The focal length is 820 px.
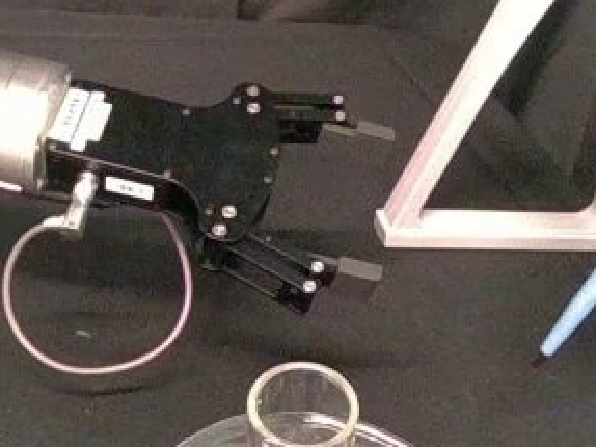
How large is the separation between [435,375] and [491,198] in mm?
190

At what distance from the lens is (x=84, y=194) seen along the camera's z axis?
334 mm

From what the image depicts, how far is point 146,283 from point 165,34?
1.140ft

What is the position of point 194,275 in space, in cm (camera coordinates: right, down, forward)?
(-5.8, 2.9, 45.5)

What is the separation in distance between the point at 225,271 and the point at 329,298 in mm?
132

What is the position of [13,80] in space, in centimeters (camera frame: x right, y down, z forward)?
(-11.8, -5.9, 32.9)

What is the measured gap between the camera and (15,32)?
2.256 feet

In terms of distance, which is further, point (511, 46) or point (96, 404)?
point (511, 46)

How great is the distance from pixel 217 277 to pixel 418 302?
0.116 meters

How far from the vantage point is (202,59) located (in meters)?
0.692

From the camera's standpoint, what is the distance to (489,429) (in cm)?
41.0

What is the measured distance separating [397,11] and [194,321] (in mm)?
473

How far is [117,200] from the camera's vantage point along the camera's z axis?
0.348 m

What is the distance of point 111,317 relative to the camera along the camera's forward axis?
0.418 metres

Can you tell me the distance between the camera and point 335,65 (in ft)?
2.362

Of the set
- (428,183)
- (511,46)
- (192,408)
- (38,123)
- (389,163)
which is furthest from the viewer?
(389,163)

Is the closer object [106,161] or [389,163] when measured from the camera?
[106,161]

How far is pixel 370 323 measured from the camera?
453 mm

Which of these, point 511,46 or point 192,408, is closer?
point 192,408

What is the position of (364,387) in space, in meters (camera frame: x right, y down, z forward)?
(0.032, 0.082, 0.414)

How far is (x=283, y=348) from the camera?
1.392 ft

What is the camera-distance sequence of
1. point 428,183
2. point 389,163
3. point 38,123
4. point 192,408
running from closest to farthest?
point 38,123 → point 192,408 → point 428,183 → point 389,163

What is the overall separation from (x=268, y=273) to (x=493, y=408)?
0.156 meters
